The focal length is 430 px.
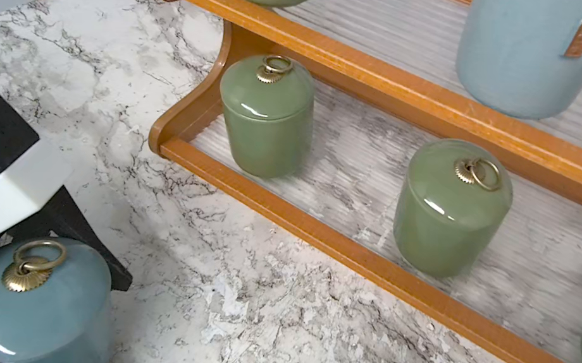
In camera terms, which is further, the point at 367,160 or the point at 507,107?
the point at 367,160

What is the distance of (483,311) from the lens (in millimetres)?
324

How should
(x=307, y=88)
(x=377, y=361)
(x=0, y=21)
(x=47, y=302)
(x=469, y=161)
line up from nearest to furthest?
1. (x=47, y=302)
2. (x=469, y=161)
3. (x=377, y=361)
4. (x=307, y=88)
5. (x=0, y=21)

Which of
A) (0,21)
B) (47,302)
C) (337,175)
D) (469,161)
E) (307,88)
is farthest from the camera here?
(0,21)

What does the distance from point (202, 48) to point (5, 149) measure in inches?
13.77

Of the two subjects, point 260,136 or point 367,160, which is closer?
point 260,136

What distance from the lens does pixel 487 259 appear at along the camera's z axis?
0.35 m

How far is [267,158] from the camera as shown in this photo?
355 mm

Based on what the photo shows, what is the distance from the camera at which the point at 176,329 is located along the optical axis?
1.071 feet

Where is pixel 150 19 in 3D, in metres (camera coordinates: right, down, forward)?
(-0.173, -0.192, 0.549)

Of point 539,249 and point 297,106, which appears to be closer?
point 297,106

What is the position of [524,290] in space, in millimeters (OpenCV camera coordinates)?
(193, 83, 334)

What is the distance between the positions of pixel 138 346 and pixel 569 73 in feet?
1.05

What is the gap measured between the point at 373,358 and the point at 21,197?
9.38 inches

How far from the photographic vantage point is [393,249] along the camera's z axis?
1.169ft

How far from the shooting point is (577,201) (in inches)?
14.66

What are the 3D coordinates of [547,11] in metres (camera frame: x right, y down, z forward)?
(0.124, -0.077, 0.188)

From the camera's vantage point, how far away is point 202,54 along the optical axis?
51.1 centimetres

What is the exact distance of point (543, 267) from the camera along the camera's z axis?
1.131 ft

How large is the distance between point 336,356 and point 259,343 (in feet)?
0.19

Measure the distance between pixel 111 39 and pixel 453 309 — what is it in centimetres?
46.7

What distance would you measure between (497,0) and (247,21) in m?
0.16

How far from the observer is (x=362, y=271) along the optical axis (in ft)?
1.07
